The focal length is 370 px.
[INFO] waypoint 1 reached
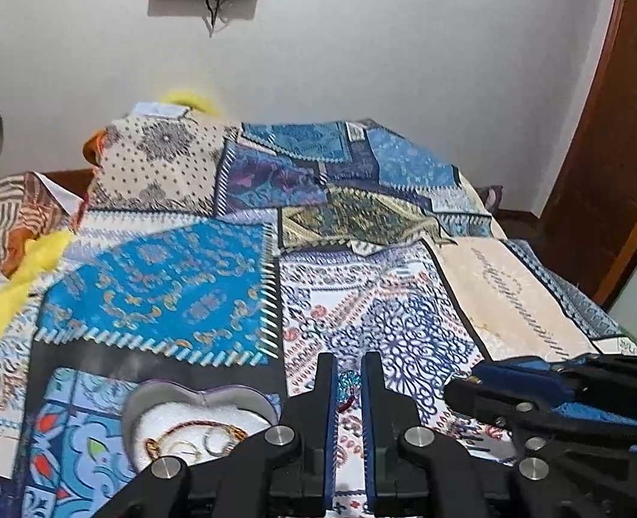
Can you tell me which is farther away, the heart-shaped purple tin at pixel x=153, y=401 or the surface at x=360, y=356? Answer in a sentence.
Comparing the surface at x=360, y=356 and the heart-shaped purple tin at pixel x=153, y=401, the more distant object is the surface at x=360, y=356.

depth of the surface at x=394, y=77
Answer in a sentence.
The distance from the camera to the surface at x=394, y=77 is 1.48 m.

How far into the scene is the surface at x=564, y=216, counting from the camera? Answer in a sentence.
The depth of the surface at x=564, y=216 is 1.85 m.

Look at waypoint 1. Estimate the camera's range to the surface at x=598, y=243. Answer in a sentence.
The distance between the lens and the surface at x=598, y=243 is 1.55 m.

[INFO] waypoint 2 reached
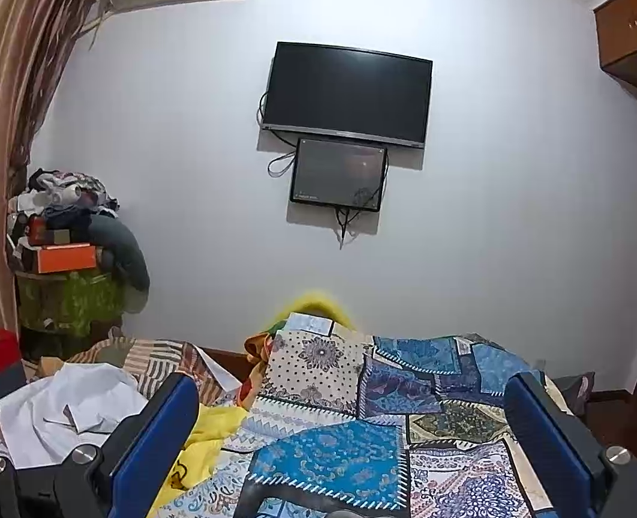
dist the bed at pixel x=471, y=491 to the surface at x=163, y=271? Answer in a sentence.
The direct distance between the bed at pixel x=471, y=491 and the surface at x=163, y=271 works out to 1.73 m.

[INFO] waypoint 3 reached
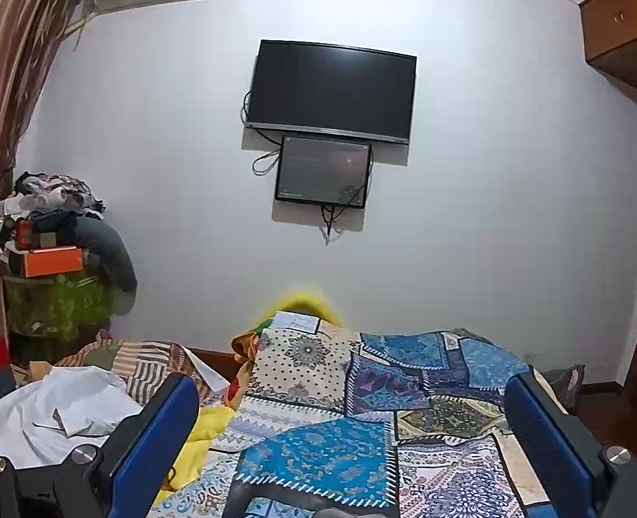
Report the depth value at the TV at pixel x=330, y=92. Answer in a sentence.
The distance between the camera and the TV at pixel x=330, y=92 comes out to 1.56 m.

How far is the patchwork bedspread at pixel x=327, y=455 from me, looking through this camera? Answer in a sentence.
The camera is separated from the patchwork bedspread at pixel x=327, y=455 by 0.51 m.

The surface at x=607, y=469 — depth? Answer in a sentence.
From the viewpoint of this photo, the surface at x=607, y=469 is 0.06 m away.

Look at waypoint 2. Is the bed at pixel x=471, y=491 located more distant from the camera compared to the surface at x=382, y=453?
nope

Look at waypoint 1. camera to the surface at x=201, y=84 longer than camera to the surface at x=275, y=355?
yep

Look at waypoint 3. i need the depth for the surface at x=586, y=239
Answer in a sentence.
The estimated depth of the surface at x=586, y=239 from the camera is 1.68 m.

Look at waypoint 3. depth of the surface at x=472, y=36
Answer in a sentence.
The surface at x=472, y=36 sits 1.56 m from the camera.

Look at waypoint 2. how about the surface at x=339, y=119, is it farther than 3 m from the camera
nope

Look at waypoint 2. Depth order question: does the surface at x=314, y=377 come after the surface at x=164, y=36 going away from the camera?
nope

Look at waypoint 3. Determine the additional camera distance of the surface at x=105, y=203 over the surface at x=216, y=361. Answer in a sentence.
The range offset of the surface at x=105, y=203 beyond the surface at x=216, y=361 is 0.56 m.

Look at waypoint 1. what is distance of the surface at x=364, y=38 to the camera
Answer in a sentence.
Measured from the camera, the surface at x=364, y=38 is 1.34 m away.

